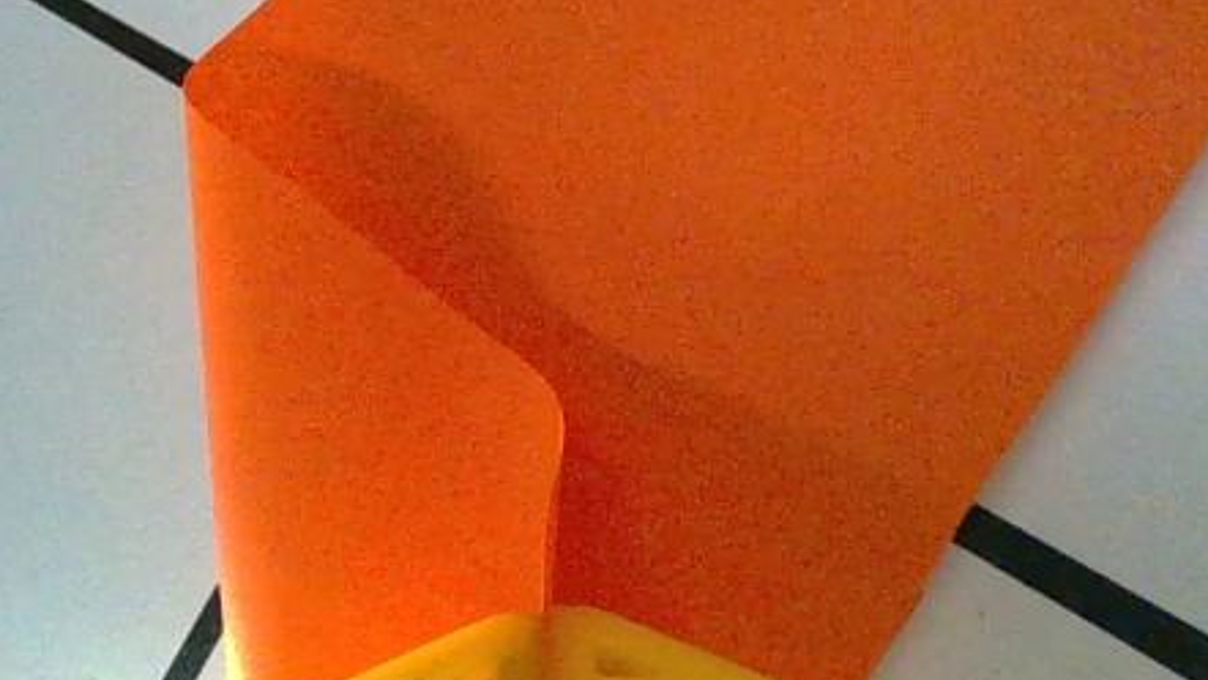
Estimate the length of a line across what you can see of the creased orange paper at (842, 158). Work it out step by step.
True size ≈ 10.9 cm
Opposite edges: (195, 158), (1192, 158)
Apparent size = 1192 − 195 = 997 px
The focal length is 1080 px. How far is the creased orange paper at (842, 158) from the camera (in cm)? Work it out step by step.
Depth = focal length × true size / apparent size = 1080 × 10.9 / 997 = 11.8 cm
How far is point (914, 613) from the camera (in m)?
0.10
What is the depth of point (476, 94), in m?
0.12
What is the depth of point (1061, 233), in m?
0.10
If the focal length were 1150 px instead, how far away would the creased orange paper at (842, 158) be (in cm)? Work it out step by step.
Depth = focal length × true size / apparent size = 1150 × 10.9 / 997 = 12.6 cm
